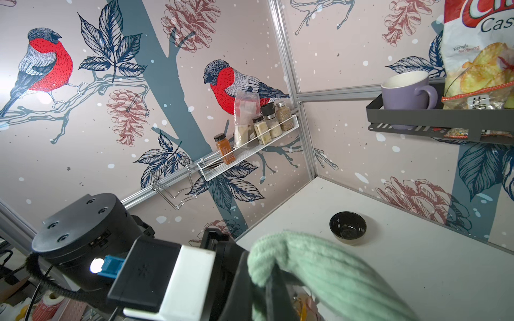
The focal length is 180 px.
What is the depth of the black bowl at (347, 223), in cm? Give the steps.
Physical span ≈ 10.1 cm
Edges: (339, 238), (356, 213)
Apparent span = √((356 - 339)² + (238 - 213)²) = 30 px
Depth = focal length · physical span / apparent span = 180 · 10.1 / 30 = 60.6 cm
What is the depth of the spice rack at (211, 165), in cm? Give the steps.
Physical span ≈ 45.0 cm
Edges: (200, 171), (298, 122)
Apparent span = √((298 - 200)² + (171 - 122)²) = 110 px
Depth = focal length · physical span / apparent span = 180 · 45.0 / 110 = 73.6 cm
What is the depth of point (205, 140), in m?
0.722
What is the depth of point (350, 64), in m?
0.619
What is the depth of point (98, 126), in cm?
55.4
